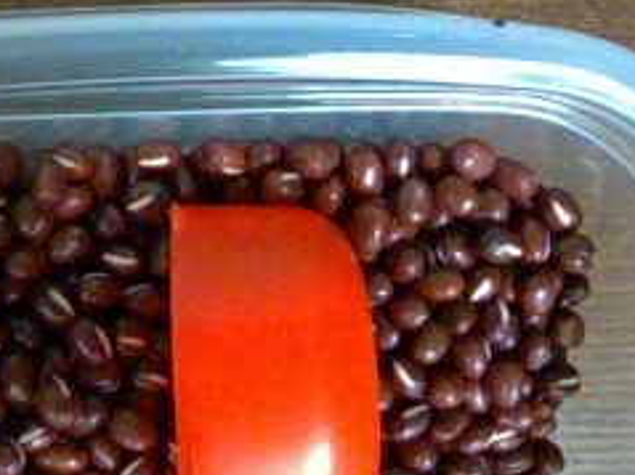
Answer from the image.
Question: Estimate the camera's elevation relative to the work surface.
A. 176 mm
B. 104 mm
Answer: A

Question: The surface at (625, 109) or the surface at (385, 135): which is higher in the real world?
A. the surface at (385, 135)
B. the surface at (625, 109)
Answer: B

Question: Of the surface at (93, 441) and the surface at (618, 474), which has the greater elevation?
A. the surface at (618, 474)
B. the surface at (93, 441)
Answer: B

